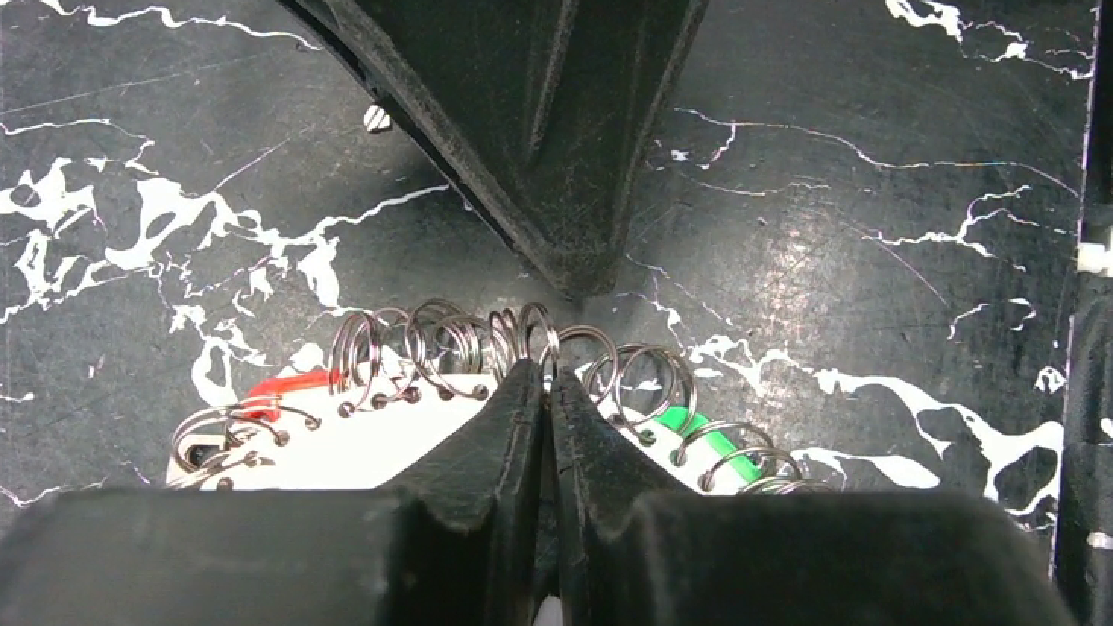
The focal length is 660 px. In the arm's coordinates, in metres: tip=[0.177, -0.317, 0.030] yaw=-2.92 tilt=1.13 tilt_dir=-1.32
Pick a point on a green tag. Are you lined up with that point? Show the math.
Green tag: pixel (671, 420)
Spot straight below the gripper: (548, 383)
Gap right in the image ≈ 0.031 m
Gap up in the image ≈ -0.010 m
Image right, in the arm's axes = (cos(yaw), sin(yaw)) = (cos(-2.92), sin(-2.92)) = (-0.976, -0.220)
Image up, in the arm's axes = (-sin(yaw), cos(yaw)) = (0.220, -0.976)
Move = gap right · image right + gap up · image up = 0.031 · (-0.976, -0.220) + (-0.010) · (0.220, -0.976) = (-0.032, 0.003) m
New position = tip + move = (0.177, -0.317) + (-0.032, 0.003) = (0.145, -0.314) m
Length of the move = √((-0.032)² + 0.003²) = 0.032 m
Lined up (within 0.02 m)? 0.032 ≥ 0.02, so no
